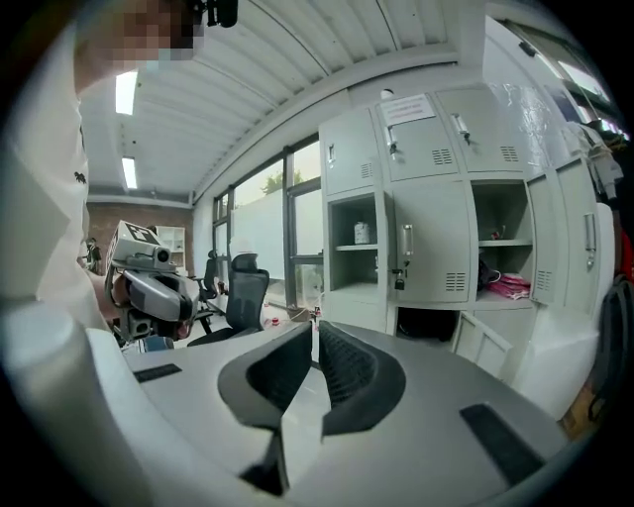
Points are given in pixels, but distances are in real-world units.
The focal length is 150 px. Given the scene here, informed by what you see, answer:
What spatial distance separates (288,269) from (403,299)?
56.94 inches

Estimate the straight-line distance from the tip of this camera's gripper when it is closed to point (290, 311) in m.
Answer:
1.690

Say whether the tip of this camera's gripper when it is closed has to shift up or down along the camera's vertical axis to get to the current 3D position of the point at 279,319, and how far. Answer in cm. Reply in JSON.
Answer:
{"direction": "down", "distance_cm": 63.0}

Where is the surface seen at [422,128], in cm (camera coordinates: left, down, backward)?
(-42.2, -49.5, -42.5)

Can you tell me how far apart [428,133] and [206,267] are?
3321 mm

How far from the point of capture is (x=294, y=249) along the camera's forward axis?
70.67 inches

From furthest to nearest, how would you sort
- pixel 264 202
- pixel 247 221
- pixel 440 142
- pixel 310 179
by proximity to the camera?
pixel 247 221 > pixel 264 202 > pixel 310 179 > pixel 440 142

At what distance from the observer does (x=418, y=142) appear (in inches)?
17.46

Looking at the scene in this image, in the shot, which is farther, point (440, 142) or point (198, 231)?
point (198, 231)

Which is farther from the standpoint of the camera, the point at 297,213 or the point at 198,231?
the point at 198,231

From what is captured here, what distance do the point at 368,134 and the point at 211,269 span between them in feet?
9.631

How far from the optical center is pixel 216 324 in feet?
6.816

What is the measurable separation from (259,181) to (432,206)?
2.468 m

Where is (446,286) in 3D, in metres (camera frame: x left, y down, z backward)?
(-0.445, 0.123, -0.416)

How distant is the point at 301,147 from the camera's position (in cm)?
171.2

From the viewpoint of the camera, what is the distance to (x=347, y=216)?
78.1 centimetres

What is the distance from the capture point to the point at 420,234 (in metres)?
0.464

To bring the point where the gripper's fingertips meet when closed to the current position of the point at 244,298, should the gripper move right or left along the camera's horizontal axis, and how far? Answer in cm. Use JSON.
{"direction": "left", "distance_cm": 62.8}

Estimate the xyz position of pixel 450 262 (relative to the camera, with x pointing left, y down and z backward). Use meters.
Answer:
(-0.451, 0.040, -0.410)

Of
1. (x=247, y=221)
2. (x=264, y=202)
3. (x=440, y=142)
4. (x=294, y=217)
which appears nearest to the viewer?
(x=440, y=142)

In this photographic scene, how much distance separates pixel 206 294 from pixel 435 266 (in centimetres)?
295.1

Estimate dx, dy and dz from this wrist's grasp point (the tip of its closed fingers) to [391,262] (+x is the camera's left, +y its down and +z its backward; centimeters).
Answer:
(-27.7, -1.1, -40.2)

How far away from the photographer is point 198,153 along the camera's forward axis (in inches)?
73.62

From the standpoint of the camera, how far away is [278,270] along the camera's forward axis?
1979 millimetres

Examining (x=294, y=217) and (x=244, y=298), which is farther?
(x=294, y=217)

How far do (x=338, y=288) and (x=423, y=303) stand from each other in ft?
1.231

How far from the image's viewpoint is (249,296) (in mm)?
1182
